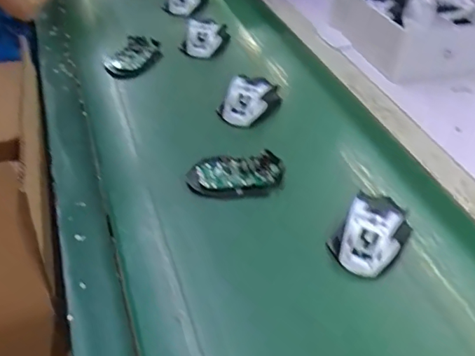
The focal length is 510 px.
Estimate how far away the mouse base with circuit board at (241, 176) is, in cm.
61.6
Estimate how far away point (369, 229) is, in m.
0.516
